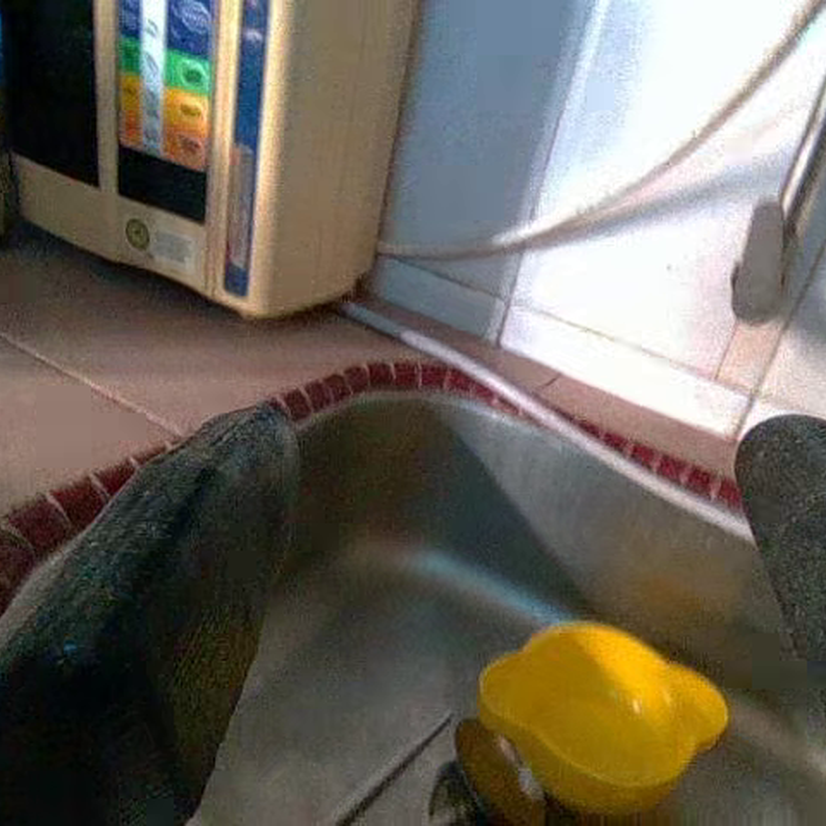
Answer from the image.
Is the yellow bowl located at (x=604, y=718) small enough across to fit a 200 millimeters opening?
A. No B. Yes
B

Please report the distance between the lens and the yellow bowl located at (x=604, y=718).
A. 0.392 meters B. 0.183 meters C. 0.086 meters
A

